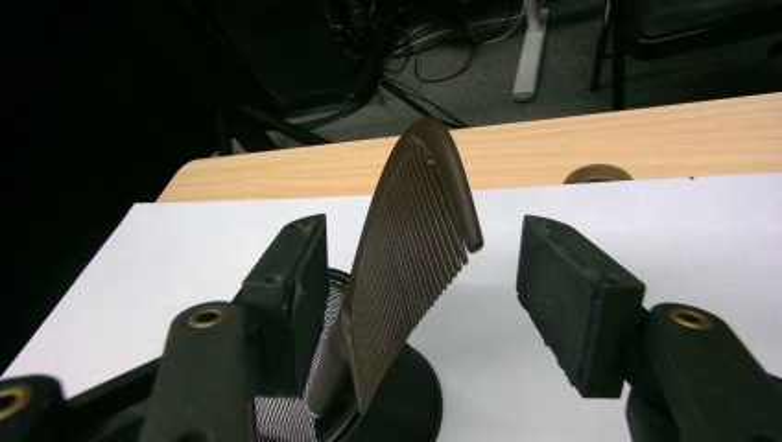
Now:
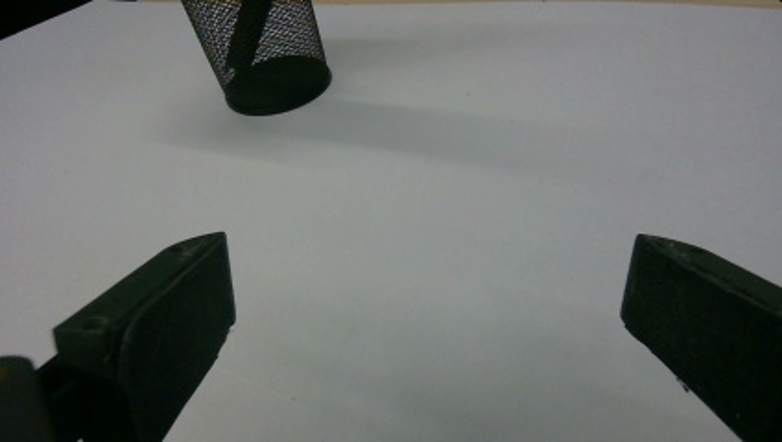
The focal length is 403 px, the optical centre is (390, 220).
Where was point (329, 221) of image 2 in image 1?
out of view
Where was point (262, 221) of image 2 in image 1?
out of view
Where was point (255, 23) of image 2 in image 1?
out of view
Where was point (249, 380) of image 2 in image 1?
out of view
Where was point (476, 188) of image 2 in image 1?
out of view
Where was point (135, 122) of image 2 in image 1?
out of view
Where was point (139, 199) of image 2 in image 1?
out of view
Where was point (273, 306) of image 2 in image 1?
out of view
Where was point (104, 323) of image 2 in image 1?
on the gripper
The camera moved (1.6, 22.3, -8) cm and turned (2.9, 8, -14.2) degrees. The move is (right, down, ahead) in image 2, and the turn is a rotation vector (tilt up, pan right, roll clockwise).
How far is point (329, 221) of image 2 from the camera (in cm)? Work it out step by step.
Match in image 1: out of view, so can't triangulate
Estimated depth ≈ 20.4 cm
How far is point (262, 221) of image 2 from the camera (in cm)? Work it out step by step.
Match in image 1: out of view, so can't triangulate
Estimated depth ≈ 21.0 cm
